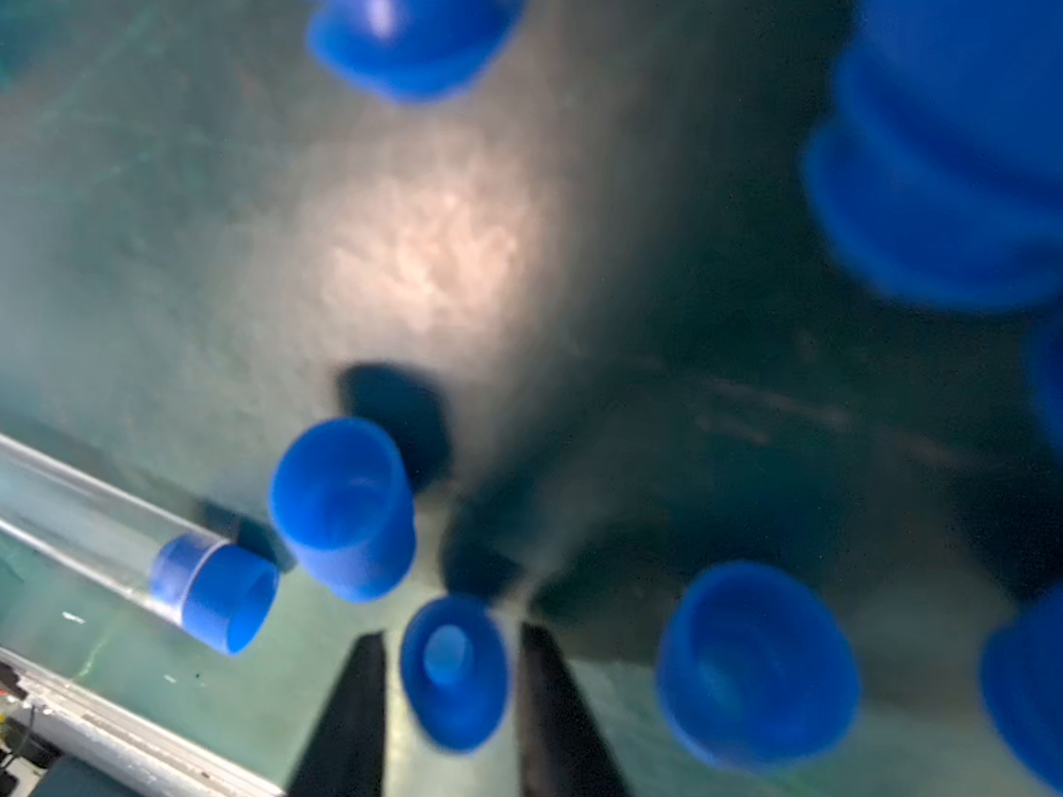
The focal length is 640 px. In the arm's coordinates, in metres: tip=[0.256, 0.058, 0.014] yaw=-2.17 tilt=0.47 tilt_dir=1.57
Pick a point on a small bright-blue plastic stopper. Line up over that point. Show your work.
Small bright-blue plastic stopper: pixel (453, 655)
Where the gripper would land: (466, 612)
Gap right in the picture ≈ 0.002 m
Gap up in the picture ≈ 0.011 m (as if seen from straight overhead; perspective puts the point's pixel below the landing spot)
Picture right, in the arm's axes = (cos(yaw), sin(yaw)) = (cos(-2.17), sin(-2.17)) = (-0.564, -0.826)
Picture up, in the arm's axes = (-sin(yaw), cos(yaw)) = (0.826, -0.564)
Move = gap right * picture right + gap up * picture up = 0.002 * (-0.564, -0.826) + 0.011 * (0.826, -0.564) = (0.008, -0.008) m
Target = tip + move = (0.256, 0.058) + (0.008, -0.008) = (0.264, 0.050) m
Distance to move = sqrt(0.008^2 + (-0.008)^2) = 0.011 m
Already lined up (within 0.02 m)? 0.011 < 0.02, so yes
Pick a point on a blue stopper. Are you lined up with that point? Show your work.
Blue stopper: pixel (339, 480)
Where the gripper would land: (466, 612)
Gap right in the picture ≈ -0.012 m
Gap up in the picture ≈ 0.041 m
Picture right, in the arm's axes = (cos(yaw), sin(yaw)) = (cos(-2.17), sin(-2.17)) = (-0.564, -0.826)
Picture up, in the arm's axes = (-sin(yaw), cos(yaw)) = (0.826, -0.564)
Move = gap right * picture right + gap up * picture up = -0.012 * (-0.564, -0.826) + 0.041 * (0.826, -0.564) = (0.041, -0.013) m
Target = tip + move = (0.256, 0.058) + (0.041, -0.013) = (0.297, 0.045) m
Distance to move = sqrt(0.041^2 + (-0.013)^2) = 0.043 m
Lined up (within 0.02 m)? 0.043 >= 0.02, so no
